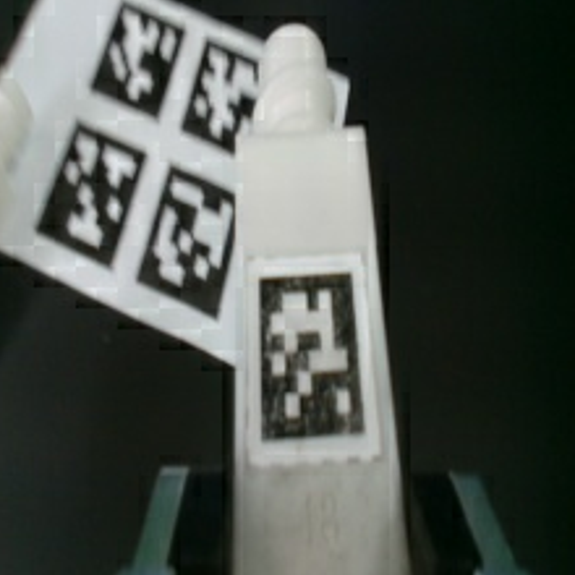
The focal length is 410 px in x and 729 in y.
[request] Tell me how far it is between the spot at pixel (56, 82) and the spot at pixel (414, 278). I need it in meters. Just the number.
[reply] 0.230
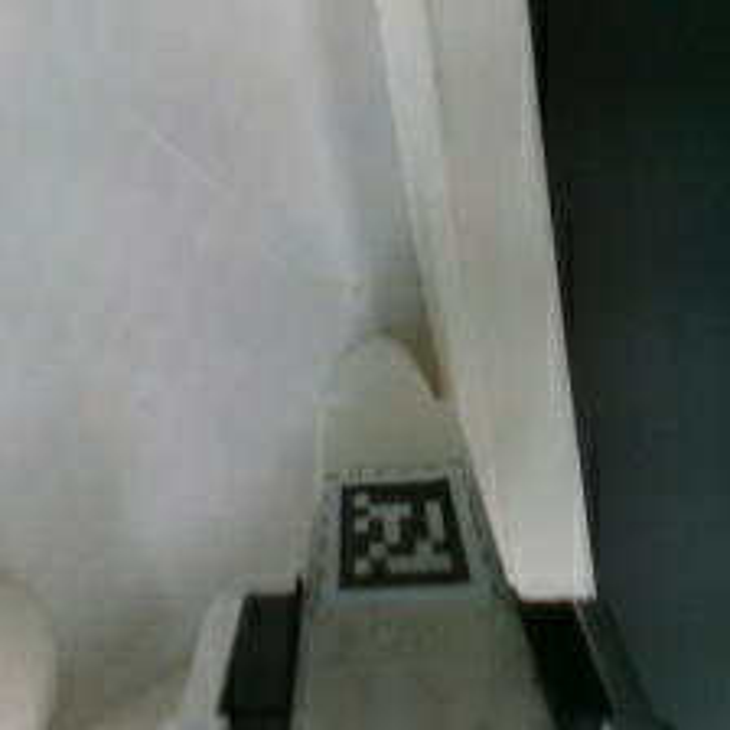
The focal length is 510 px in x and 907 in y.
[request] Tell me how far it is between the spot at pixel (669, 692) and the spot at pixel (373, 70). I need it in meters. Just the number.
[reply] 0.154
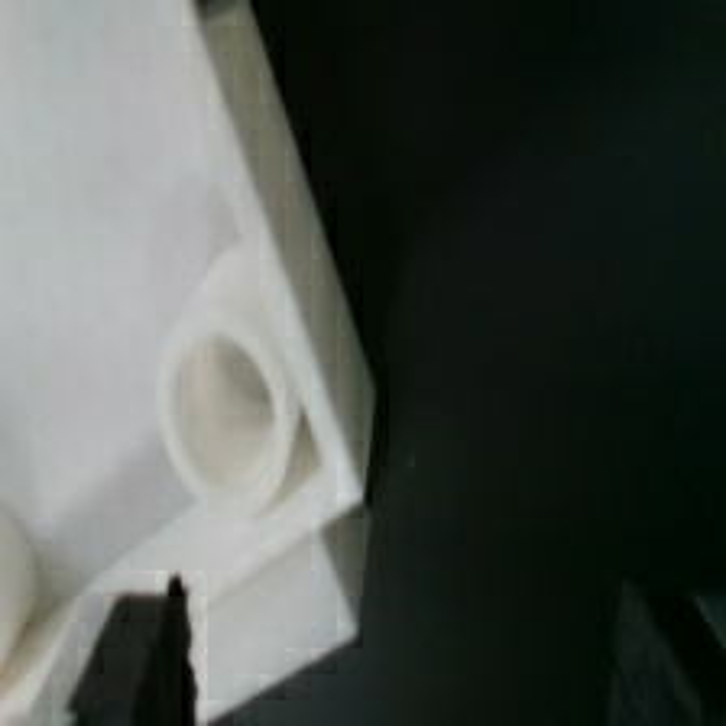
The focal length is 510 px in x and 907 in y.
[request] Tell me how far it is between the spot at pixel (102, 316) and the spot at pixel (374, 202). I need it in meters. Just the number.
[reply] 0.083
